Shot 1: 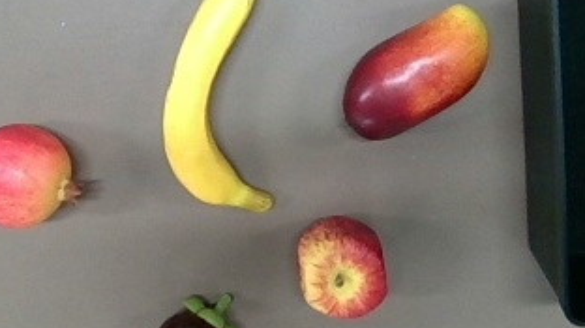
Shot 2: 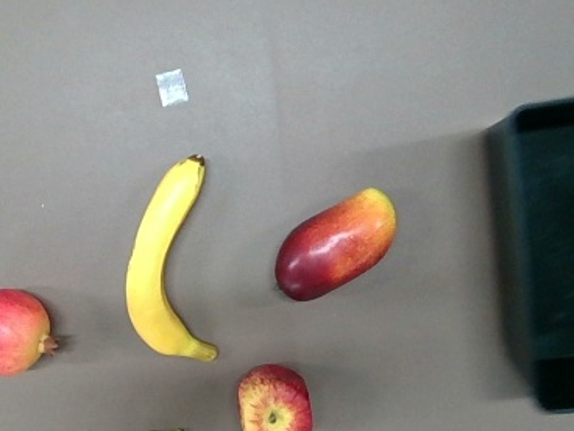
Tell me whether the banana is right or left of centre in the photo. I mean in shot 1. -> Left
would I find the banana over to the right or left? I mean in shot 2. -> Left
